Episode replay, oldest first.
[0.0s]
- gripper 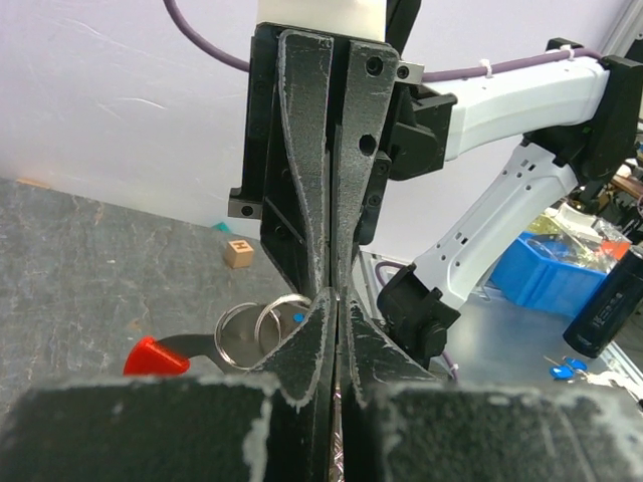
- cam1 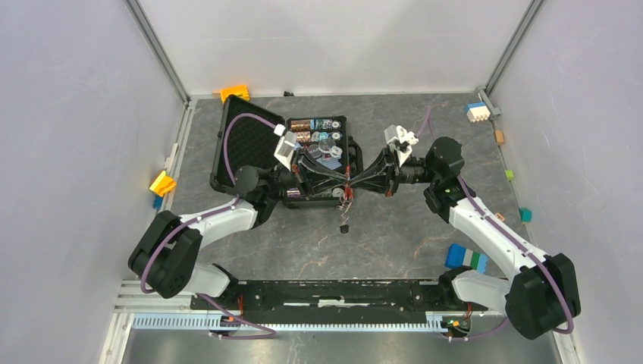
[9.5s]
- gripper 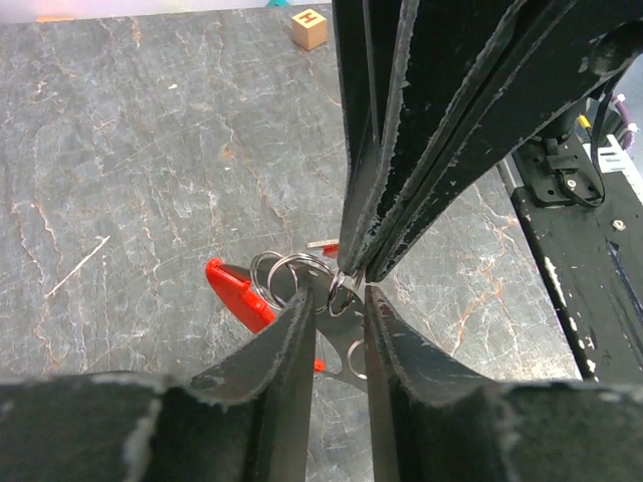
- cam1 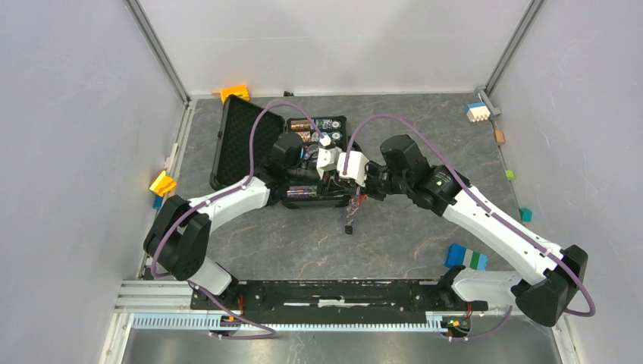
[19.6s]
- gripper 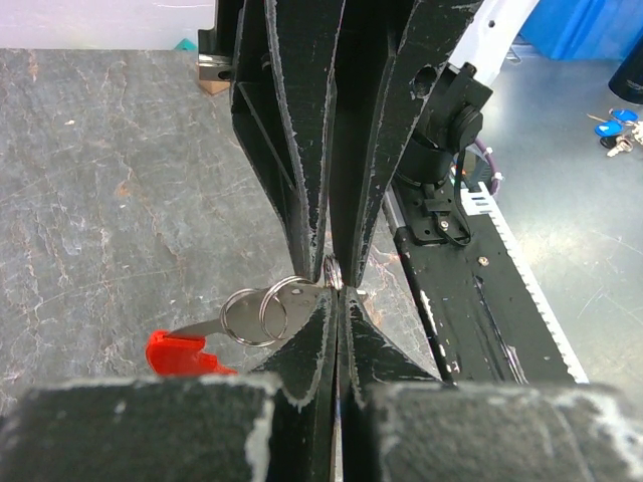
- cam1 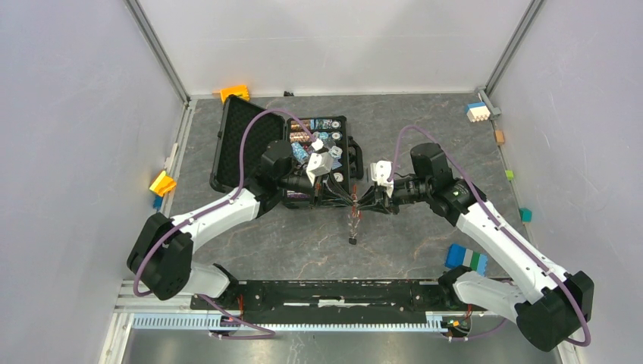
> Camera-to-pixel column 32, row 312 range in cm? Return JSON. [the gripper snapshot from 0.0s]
{"estimate_cm": 48.3}
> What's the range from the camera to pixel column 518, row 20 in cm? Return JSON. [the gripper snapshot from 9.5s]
{"estimate_cm": 6.4}
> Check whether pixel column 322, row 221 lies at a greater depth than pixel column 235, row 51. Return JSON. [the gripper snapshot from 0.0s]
{"estimate": false}
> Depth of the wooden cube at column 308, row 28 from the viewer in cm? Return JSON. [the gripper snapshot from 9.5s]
{"estimate_cm": 50.8}
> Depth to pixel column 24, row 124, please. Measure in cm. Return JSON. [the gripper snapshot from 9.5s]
{"estimate_cm": 47.1}
